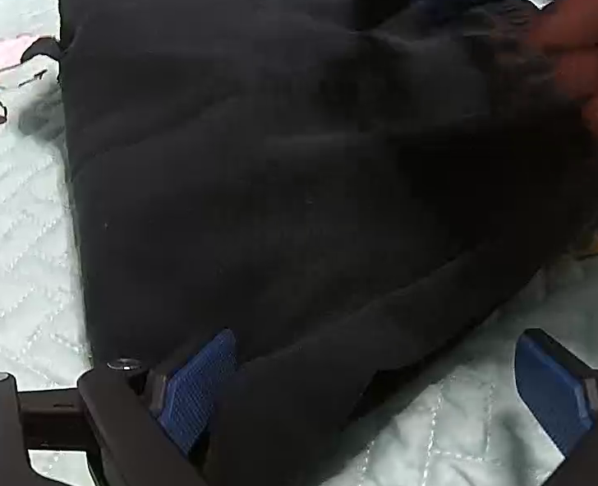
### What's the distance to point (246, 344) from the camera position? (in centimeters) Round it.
16

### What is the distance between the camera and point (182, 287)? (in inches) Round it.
7

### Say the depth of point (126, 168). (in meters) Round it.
0.20

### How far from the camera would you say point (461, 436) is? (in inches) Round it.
6

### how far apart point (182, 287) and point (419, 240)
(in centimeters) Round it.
7

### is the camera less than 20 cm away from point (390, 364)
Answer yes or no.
yes

